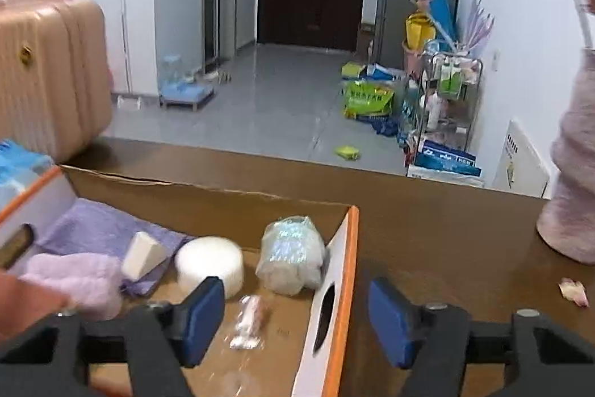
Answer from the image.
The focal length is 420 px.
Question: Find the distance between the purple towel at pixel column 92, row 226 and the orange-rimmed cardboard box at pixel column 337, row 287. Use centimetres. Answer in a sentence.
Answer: The straight-line distance between the purple towel at pixel column 92, row 226 and the orange-rimmed cardboard box at pixel column 337, row 287 is 25 centimetres.

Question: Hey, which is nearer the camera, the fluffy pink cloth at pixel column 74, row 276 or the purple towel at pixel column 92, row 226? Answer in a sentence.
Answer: Comparing the fluffy pink cloth at pixel column 74, row 276 and the purple towel at pixel column 92, row 226, the smaller distance from the camera belongs to the fluffy pink cloth.

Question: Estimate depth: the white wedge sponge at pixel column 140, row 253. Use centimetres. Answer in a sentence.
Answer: From the viewpoint of this photo, the white wedge sponge at pixel column 140, row 253 is 35 centimetres away.

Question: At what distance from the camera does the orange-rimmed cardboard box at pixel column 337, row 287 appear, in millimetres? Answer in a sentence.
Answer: The range from the camera to the orange-rimmed cardboard box at pixel column 337, row 287 is 307 millimetres.

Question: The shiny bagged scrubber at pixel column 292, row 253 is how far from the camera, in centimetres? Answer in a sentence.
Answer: The camera sees the shiny bagged scrubber at pixel column 292, row 253 at a depth of 35 centimetres.

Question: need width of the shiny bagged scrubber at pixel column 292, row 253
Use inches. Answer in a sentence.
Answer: In reality, the shiny bagged scrubber at pixel column 292, row 253 is 2 inches wide.

